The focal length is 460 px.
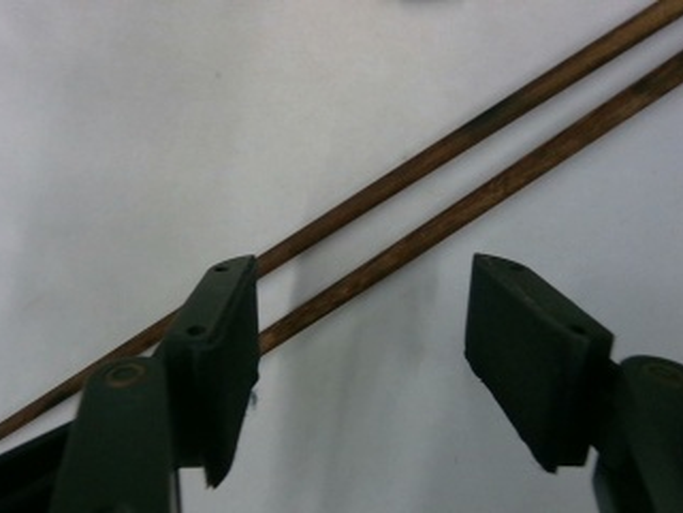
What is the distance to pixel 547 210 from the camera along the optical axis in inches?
4.93

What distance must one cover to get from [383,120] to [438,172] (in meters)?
0.02

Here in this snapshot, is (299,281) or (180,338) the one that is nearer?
(180,338)

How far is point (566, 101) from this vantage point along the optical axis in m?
0.12

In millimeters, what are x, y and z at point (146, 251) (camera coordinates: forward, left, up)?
(133, 57, 2)

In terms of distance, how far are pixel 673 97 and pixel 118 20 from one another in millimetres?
151

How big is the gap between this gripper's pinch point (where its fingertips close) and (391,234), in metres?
0.02

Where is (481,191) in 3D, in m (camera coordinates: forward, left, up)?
(0.125, -0.037, 0.017)

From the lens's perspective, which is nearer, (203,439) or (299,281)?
(203,439)

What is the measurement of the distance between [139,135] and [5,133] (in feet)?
0.14

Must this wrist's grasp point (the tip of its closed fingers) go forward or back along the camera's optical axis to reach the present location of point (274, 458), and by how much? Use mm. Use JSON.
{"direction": "forward", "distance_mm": 22}

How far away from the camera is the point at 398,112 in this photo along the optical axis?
126 mm

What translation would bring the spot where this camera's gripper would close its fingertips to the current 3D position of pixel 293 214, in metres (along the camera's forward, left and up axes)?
(0.016, 0.019, 0.019)

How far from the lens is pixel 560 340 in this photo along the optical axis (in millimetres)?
71

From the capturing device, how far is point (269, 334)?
132 millimetres

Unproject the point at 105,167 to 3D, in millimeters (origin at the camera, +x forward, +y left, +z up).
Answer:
(132, 69, 26)

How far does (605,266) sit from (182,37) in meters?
0.13

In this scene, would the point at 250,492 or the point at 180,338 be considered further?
the point at 250,492

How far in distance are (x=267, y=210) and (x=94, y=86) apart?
6.2cm

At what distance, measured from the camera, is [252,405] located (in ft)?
0.44

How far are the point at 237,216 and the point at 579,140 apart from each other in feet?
0.31

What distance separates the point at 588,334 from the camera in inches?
2.72

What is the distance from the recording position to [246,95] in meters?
0.13

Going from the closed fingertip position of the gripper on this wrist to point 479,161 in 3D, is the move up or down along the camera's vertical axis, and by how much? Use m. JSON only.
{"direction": "up", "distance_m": 0.033}

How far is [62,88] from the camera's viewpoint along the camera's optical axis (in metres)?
0.13
